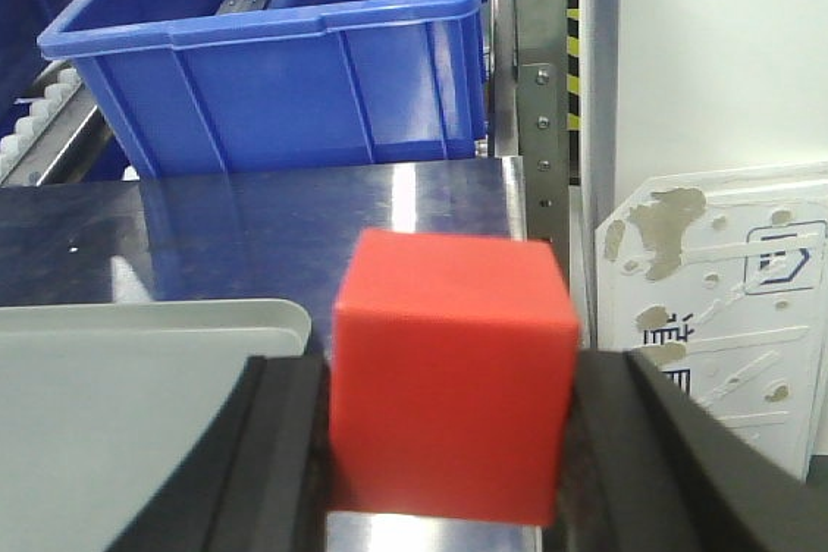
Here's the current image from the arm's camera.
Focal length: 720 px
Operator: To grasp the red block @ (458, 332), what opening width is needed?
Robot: 3.3 cm or so.
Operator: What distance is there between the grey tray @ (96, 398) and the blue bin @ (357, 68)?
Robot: About 30.1 cm apart.
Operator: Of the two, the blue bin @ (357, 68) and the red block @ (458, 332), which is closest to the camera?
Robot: Pretty sure it's the red block.
